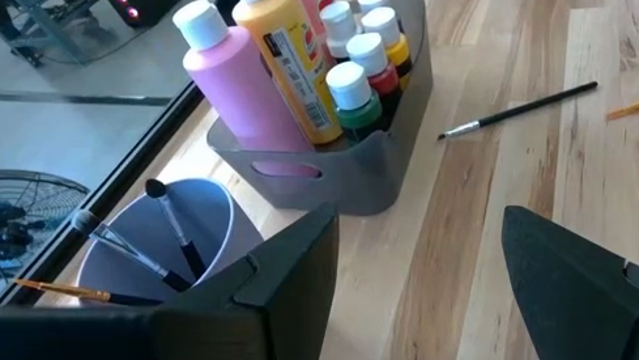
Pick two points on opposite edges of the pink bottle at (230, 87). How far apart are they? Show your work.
Physical size ≈ 4.6 cm
Opposite edges: (209, 101), (266, 66)
Size in pixels = √((266 − 209)² + (101 − 66)²) = 67 px
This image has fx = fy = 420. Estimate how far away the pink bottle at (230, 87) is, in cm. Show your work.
Distance = focal length × physical size ÷ size in pixels = 420 × 4.6 ÷ 67 = 28.8 cm
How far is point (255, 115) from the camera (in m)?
0.300
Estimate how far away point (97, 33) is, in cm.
340.6
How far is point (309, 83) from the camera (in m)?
0.346
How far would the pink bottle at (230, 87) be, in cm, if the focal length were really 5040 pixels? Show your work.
Distance = focal length × physical size ÷ size in pixels = 5040 × 4.6 ÷ 67 = 346.0 cm
